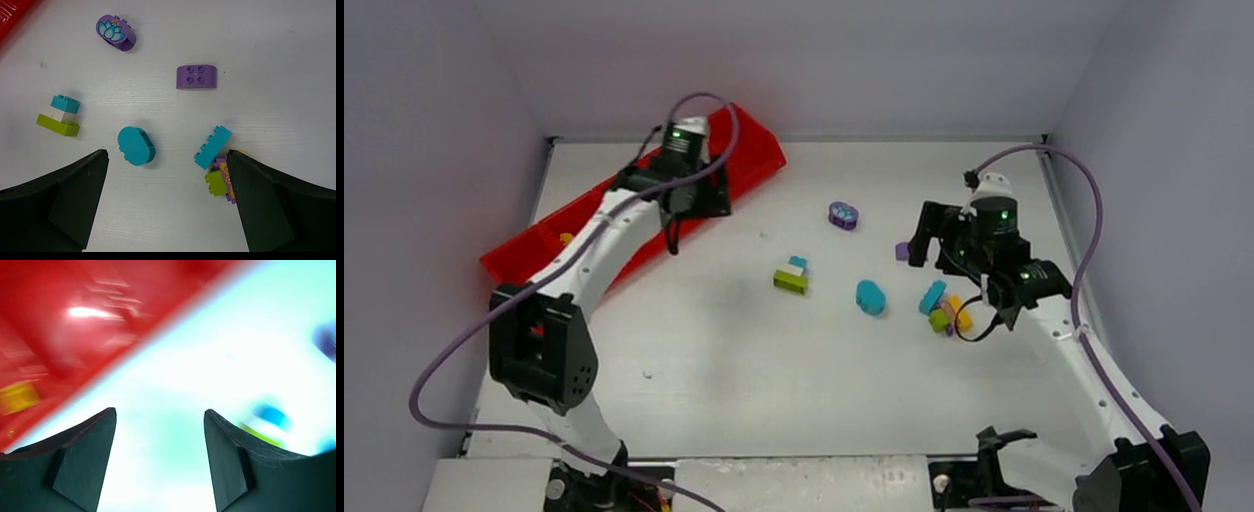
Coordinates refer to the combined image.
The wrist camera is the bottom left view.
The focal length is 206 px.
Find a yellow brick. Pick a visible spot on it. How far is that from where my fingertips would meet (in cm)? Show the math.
Where the fingertips would meet: pixel (158, 412), depth ≈ 14.9 cm
Yellow brick: pixel (18, 398), depth ≈ 28.1 cm
Ahead = object depth - fingertip depth = 28.1 - 14.9 = 13.2 cm
Right of the fingertips ≈ -19.9 cm
Down from the fingertips ≈ -0.4 cm
Total distance = √(ahead² + right² + down²) = √(13.2² + (-19.9)² + (-0.4)²) = 23.9 cm
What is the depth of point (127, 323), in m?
0.286
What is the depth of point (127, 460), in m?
0.314
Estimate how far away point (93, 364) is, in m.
0.288
